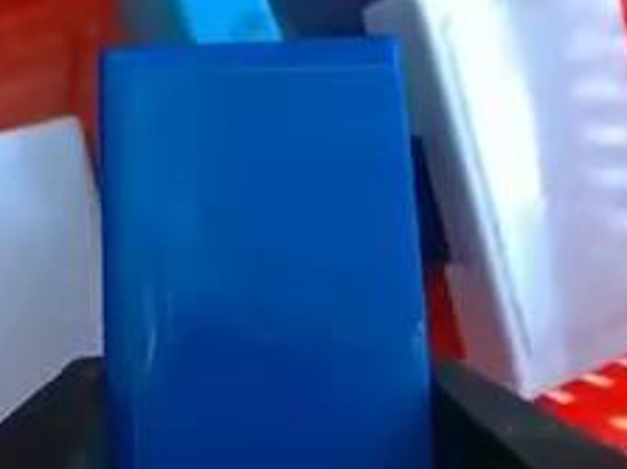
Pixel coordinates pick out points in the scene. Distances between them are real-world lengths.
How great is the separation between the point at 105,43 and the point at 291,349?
0.265 ft

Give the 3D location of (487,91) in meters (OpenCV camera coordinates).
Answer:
(0.024, -0.020, 0.136)

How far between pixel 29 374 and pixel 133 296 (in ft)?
0.138

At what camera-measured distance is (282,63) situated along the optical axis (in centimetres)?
9.9

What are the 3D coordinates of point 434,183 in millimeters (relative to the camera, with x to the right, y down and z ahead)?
(18, -8, 142)

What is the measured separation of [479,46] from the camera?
0.445 feet

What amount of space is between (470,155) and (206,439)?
0.064m

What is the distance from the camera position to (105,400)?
0.301 ft

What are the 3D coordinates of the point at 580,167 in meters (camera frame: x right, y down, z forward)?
(0.038, -0.010, 0.140)

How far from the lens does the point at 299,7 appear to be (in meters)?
0.147

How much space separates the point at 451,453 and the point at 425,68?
0.064 meters

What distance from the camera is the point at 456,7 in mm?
135

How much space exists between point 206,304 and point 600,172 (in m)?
0.073

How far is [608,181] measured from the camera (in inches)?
5.58

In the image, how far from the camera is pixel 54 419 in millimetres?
84

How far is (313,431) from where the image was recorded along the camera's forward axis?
3.63 inches

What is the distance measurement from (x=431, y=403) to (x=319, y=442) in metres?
0.013

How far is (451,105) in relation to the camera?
5.30 inches
